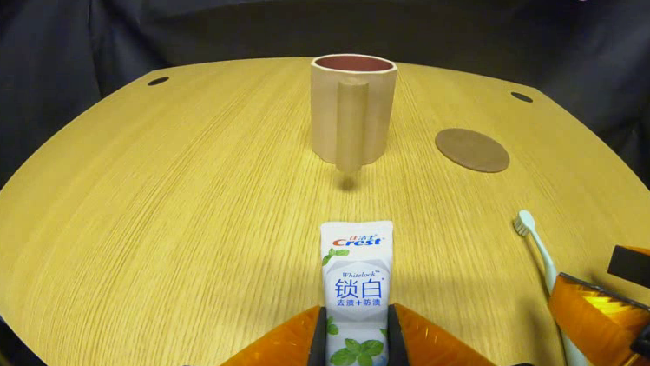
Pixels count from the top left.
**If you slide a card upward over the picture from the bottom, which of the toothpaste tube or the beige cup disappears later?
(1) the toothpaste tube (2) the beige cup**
(2) the beige cup

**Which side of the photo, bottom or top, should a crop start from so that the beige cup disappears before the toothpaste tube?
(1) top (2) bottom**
(1) top

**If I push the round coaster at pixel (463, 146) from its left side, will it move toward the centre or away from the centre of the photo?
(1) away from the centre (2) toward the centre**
(1) away from the centre

